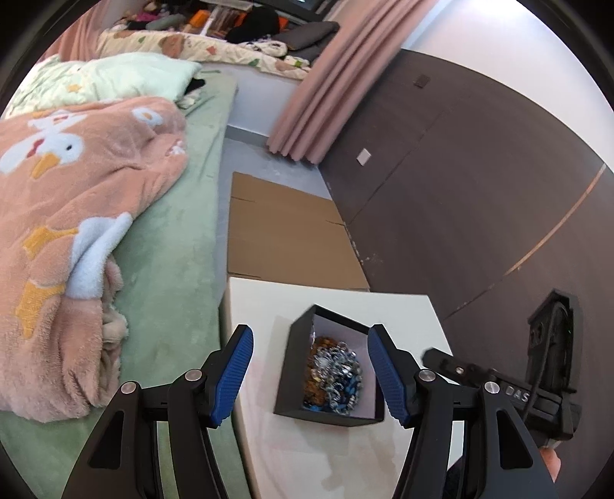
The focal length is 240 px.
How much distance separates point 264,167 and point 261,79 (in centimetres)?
60.1

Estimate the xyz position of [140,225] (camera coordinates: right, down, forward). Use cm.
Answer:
(-22.6, -5.5, 25.5)

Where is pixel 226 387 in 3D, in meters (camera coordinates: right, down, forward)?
(-0.031, 0.044, 0.076)

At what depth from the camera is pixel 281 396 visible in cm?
21.1

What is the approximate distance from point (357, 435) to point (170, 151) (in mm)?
533

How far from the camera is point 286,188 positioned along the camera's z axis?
1.330 meters

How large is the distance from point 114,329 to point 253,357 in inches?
5.87

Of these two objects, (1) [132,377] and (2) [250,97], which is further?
(2) [250,97]

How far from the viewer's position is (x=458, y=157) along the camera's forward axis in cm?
75.5

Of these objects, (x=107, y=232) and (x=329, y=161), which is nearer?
(x=107, y=232)

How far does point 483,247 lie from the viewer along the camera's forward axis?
2.175ft

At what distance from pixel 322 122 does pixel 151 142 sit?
4.179ft

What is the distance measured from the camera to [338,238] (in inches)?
49.73

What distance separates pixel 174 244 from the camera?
10.68 inches

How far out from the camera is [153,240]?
0.255 m

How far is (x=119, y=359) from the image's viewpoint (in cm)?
15.8

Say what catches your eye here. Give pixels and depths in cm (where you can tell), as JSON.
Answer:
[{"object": "dark wall", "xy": [479, 200], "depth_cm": 68.0}, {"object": "black box", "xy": [286, 377], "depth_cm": 22.4}, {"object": "pink duck blanket", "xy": [57, 214]}, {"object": "white table", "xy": [345, 461], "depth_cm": 20.2}, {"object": "green sheet", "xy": [168, 245], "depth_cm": 26.6}]

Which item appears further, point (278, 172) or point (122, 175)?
point (278, 172)
